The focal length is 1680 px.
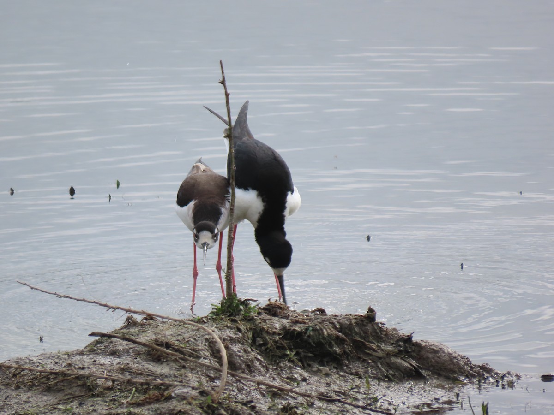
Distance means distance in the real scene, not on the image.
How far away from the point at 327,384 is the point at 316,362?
0.43 m

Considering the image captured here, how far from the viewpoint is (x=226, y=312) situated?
10.8m

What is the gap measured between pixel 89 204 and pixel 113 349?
37.9 ft

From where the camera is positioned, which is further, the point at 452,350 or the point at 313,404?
the point at 452,350

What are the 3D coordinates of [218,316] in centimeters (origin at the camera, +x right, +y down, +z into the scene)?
(-37, 69, 1070)

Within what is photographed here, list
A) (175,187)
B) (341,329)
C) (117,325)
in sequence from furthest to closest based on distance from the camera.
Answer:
(175,187)
(117,325)
(341,329)

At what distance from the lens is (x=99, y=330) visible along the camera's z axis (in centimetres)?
1355

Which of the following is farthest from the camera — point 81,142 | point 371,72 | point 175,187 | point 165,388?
point 371,72

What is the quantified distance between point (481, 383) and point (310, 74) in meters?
27.3

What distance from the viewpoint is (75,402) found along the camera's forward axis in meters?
8.93

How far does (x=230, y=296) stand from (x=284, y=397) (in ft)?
5.20

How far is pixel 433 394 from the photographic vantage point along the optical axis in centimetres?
1037

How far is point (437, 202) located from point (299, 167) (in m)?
3.69

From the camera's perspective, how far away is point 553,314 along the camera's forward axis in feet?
45.3

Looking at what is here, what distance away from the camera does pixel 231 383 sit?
30.4 feet

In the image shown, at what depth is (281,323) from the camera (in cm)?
1072

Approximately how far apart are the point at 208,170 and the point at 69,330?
468cm

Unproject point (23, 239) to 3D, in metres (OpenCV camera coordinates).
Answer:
(-2.81, 0.36, 18.67)

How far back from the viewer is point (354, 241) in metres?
18.2

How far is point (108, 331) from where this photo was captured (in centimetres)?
1327

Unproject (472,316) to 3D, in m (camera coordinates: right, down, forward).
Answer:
(1.60, 0.89, 13.77)

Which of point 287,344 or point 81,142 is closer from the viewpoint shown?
point 287,344
